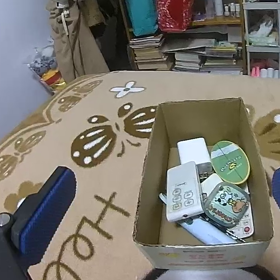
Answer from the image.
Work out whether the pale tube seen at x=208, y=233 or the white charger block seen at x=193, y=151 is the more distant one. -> The white charger block.
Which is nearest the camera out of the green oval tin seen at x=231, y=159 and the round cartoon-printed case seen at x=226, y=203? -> The round cartoon-printed case.
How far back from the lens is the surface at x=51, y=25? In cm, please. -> 124 centimetres.
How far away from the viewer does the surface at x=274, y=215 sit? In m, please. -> 0.30 metres.
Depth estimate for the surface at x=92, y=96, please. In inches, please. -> 27 inches.
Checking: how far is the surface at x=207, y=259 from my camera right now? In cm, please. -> 23 centimetres.
